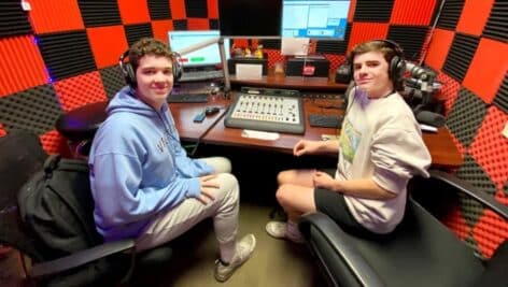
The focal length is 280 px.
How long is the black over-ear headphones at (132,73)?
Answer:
It comes to about 0.23 m.
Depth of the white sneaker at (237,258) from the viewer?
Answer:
Somewhere near 1.44 m.
